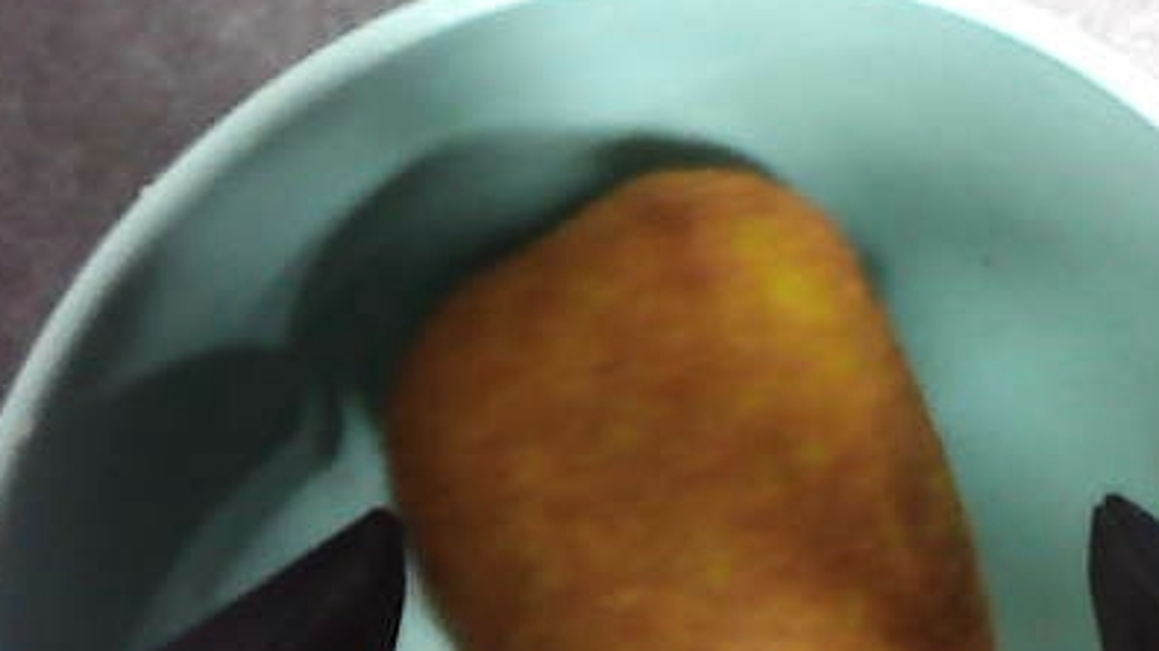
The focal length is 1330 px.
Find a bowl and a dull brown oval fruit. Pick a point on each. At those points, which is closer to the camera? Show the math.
Bowl: pixel (1119, 321), depth ≈ 13.9 cm
Dull brown oval fruit: pixel (676, 482), depth ≈ 11.6 cm
Comparison: 11.6 < 13.9
Closer: dull brown oval fruit
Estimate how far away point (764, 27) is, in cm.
12.2
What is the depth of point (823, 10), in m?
0.118
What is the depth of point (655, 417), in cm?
11.8
